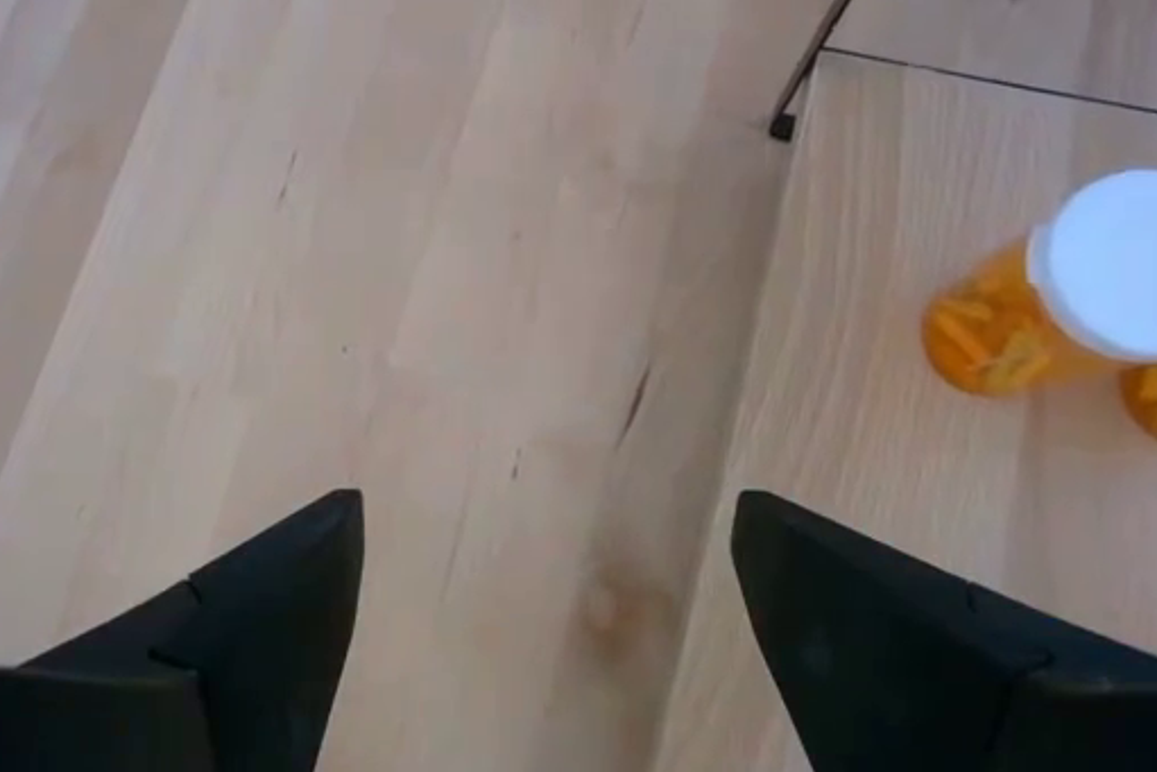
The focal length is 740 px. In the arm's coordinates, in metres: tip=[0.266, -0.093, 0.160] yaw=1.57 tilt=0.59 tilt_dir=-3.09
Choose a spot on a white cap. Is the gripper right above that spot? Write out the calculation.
White cap: pixel (1115, 252)
Spot straight below the gripper: (523, 569)
Offset right in the picture ≈ 0.137 m
Offset up in the picture ≈ 0.069 m
Picture right, in the arm's axes = (cos(yaw), sin(yaw)) = (cos(1.57), sin(1.57)) = (0.001, 1.000)
Picture up, in the arm's axes = (-sin(yaw), cos(yaw)) = (-1.000, 0.001)
Move = offset right × picture right + offset up × picture up = 0.137 × (0.001, 1.000) + 0.069 × (-1.000, 0.001) = (-0.069, 0.137) m
Target = tip + move = (0.266, -0.093) + (-0.069, 0.137) = (0.197, 0.044) m
Distance to move = √((-0.069)² + 0.137²) = 0.153 m
Lined up (within 0.02 m)? 0.153 ≥ 0.02, so no
